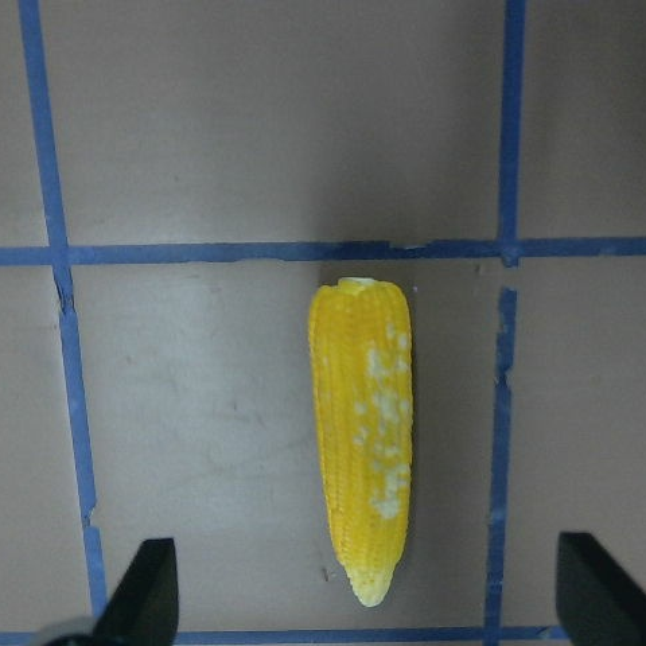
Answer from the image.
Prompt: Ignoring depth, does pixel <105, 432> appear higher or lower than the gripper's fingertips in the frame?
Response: higher

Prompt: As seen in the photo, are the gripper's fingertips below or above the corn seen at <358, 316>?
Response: below

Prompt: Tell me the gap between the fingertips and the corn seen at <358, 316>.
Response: ~5.9 inches

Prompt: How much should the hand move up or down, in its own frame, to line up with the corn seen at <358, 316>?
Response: up 1.8 inches

